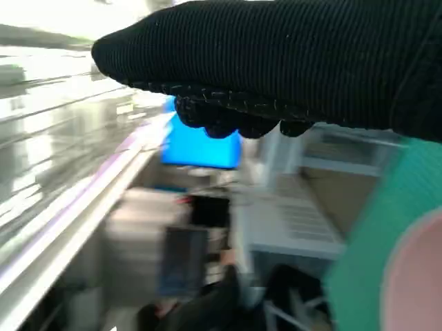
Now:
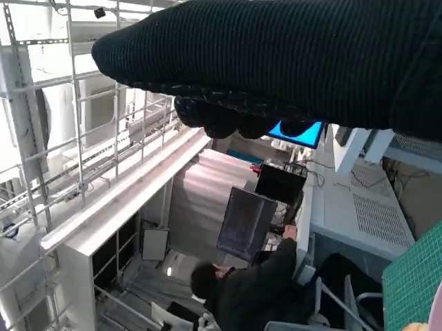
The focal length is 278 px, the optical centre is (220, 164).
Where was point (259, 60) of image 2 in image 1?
on the gripper
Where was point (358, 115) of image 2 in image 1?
on the gripper
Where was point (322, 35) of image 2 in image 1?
on the gripper
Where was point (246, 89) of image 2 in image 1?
on the gripper
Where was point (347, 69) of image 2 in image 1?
on the gripper
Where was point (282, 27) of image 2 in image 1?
on the gripper
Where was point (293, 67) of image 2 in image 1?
on the gripper
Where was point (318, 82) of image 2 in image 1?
on the gripper
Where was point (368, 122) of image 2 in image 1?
on the gripper
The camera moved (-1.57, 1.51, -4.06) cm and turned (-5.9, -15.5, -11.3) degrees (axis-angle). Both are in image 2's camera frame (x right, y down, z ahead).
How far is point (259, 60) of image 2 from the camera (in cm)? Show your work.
In image 1: it moves with the camera, so can't triangulate
Estimated depth ≈ 6.0 cm
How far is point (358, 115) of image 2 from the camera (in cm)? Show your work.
In image 1: it moves with the camera, so can't triangulate
Estimated depth ≈ 5.7 cm
